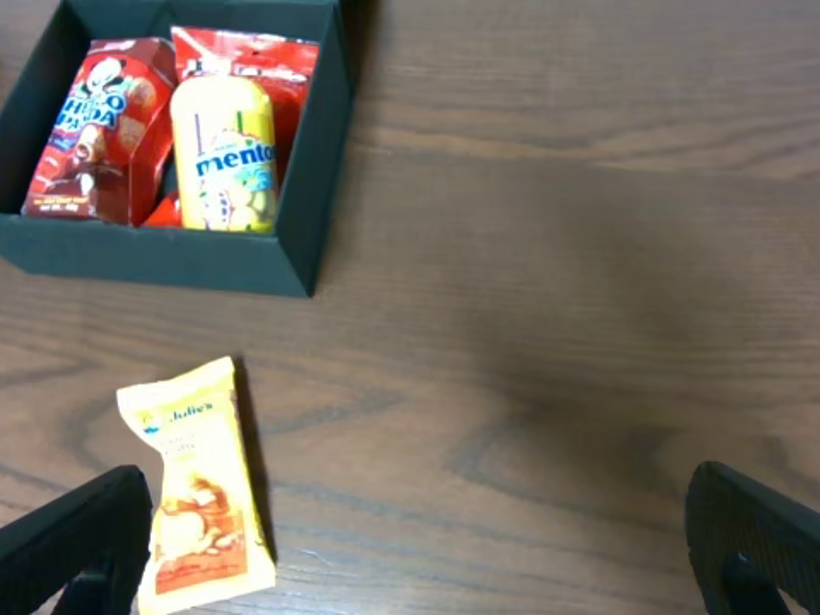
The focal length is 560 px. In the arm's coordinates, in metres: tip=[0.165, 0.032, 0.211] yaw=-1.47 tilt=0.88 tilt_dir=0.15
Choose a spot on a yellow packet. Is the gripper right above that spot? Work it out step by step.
Yellow packet: pixel (202, 487)
Where the gripper would land: (438, 551)
Error right in the picture ≈ -0.124 m
Error up in the picture ≈ 0.030 m
Picture right, in the arm's axes = (cos(yaw), sin(yaw)) = (cos(-1.47), sin(-1.47)) = (0.101, -0.995)
Picture up, in the arm's axes = (-sin(yaw), cos(yaw)) = (0.995, 0.101)
Move = error right × picture right + error up × picture up = -0.124 × (0.101, -0.995) + 0.030 × (0.995, 0.101) = (0.017, 0.126) m
Goal = tip + move = (0.165, 0.032) + (0.017, 0.126) = (0.182, 0.158) m
Distance to move = √(0.017² + 0.126²) = 0.127 m
Lined up (within 0.02 m)? 0.127 ≥ 0.02, so no
